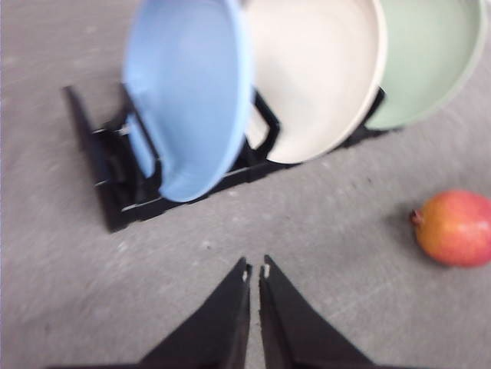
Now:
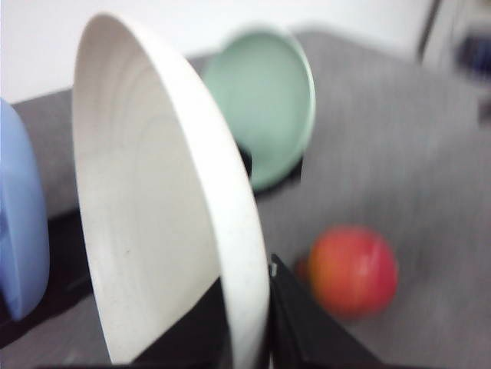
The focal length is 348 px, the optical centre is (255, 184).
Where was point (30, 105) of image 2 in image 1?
out of view
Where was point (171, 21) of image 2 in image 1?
out of view
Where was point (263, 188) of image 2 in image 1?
[371, 132]
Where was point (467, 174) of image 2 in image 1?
out of view
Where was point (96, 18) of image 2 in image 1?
out of view
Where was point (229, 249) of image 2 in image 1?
moved
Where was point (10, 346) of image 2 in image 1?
[149, 221]
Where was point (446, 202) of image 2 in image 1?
out of view
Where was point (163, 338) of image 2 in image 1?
on the gripper
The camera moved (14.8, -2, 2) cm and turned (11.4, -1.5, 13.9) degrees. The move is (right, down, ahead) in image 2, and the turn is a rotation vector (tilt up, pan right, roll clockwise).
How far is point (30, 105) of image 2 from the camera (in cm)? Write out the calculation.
In image 1: out of view, so can't triangulate
Depth by eye ≈ 62.9 cm
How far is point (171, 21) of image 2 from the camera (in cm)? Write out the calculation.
In image 1: out of view, so can't triangulate
Depth by eye ≈ 75.0 cm
